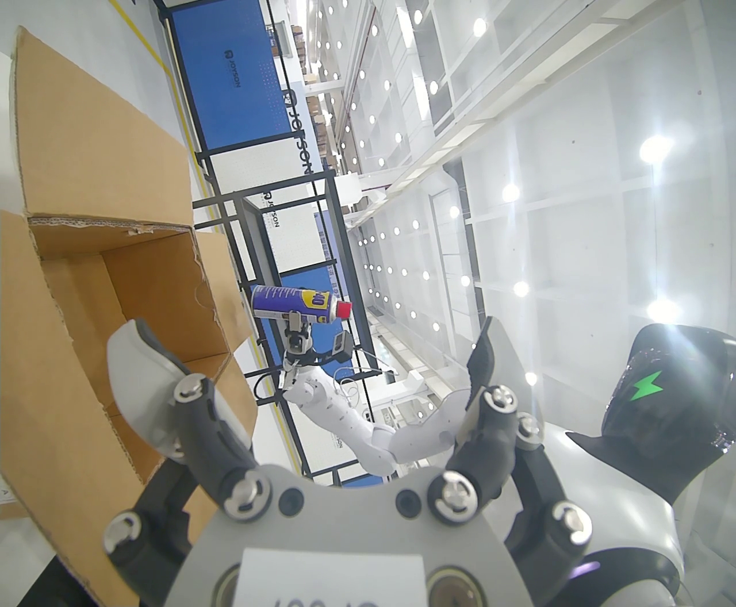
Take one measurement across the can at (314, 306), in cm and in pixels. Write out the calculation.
Actual size ≈ 19.5 cm
Endpoints: (251, 300), (351, 310)
Apparent size = √((351 - 251)² + (310 - 300)²) = 100 px
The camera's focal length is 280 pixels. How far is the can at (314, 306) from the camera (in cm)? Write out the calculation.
Depth = focal length × actual size / apparent size = 280 × 19.5 / 100 = 54.6 cm
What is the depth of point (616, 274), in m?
3.591
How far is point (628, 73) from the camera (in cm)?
266.7
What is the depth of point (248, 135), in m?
2.728
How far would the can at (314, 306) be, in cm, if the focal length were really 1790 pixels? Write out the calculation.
Depth = focal length × actual size / apparent size = 1790 × 19.5 / 100 = 349.1 cm
